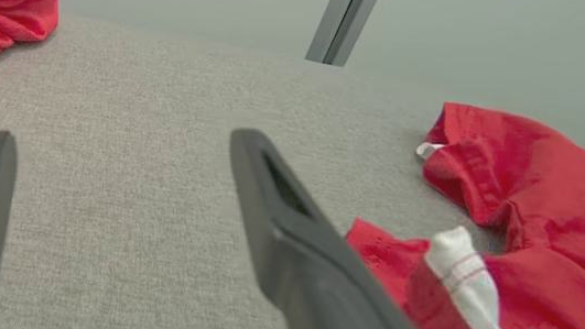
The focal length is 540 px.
Prompt: If I'm looking through this camera, how far away is point column 316, row 0, in mm?
Response: 792

Prompt: Distance from camera: which is greater, point column 192, row 223 or point column 564, row 80?
Response: point column 564, row 80

Prompt: what is distance between point column 397, row 103 and point column 68, row 149
(in mm)
Response: 288

Prompt: whats closer to the camera point column 397, row 103 or point column 68, row 149
Response: point column 68, row 149

Prompt: Measure how far point column 485, row 52 and point column 192, row 223 are from each other. (in mm)
Response: 753

